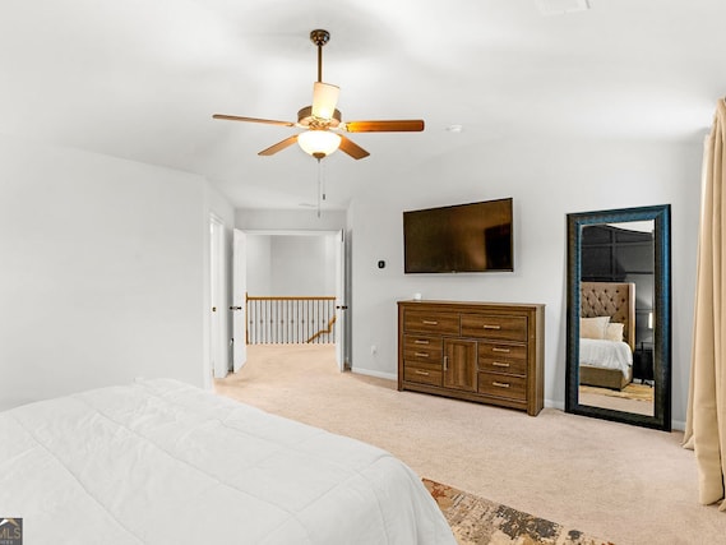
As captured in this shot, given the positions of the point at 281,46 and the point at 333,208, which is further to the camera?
the point at 333,208

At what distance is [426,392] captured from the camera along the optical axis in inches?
180

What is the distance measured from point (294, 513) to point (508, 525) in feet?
5.23

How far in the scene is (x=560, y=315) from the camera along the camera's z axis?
4154 mm

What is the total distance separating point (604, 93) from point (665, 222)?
1419 millimetres

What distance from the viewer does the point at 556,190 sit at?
4176 millimetres

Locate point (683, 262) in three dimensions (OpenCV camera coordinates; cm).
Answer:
(261, -8, 357)

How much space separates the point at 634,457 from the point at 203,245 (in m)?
4.13

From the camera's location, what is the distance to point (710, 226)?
2684mm

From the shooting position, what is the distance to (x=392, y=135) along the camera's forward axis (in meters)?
4.05

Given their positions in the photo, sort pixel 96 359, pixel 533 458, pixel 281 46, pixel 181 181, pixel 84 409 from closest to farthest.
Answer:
1. pixel 84 409
2. pixel 281 46
3. pixel 533 458
4. pixel 96 359
5. pixel 181 181

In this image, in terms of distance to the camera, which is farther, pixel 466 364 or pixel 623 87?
pixel 466 364

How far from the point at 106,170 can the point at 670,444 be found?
506cm

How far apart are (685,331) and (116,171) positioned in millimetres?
5010

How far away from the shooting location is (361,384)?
5.04 meters

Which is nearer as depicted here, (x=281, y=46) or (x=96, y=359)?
(x=281, y=46)

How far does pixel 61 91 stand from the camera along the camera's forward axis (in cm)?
268

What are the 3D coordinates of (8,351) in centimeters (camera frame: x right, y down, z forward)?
(-264, 59, 309)

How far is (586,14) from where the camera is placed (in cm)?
198

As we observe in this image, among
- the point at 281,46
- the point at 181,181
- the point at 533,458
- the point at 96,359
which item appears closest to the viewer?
the point at 281,46

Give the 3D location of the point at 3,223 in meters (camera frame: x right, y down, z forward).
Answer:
(-2.66, -0.36, 3.07)

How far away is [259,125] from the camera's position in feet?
11.7

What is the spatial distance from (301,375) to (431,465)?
9.31ft
